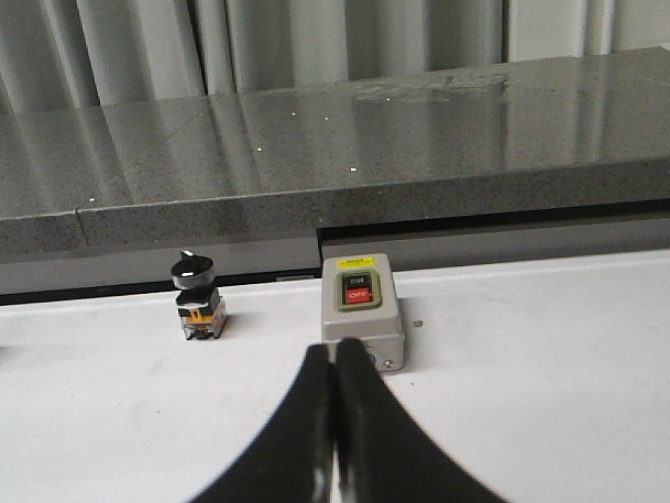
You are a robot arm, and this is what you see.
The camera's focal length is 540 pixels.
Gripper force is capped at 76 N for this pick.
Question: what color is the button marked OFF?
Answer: Red

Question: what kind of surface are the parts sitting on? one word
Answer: Table

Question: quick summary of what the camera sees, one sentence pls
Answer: A grey ON/OFF switch box and a small black-knobbed part sit on a white table, with a dark speckled stone-like slab behind them and dark gripper fingers at the bottom.

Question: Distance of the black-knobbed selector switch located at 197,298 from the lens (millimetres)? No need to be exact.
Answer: Approx. 445 millimeters.

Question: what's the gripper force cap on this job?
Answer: 76 N

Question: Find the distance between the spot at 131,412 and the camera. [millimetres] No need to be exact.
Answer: Approx. 394 millimeters.

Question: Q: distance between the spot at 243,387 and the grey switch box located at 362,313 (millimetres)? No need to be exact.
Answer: Approx. 106 millimeters.

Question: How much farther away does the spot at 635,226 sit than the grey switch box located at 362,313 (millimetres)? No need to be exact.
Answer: Approx. 129 millimeters.

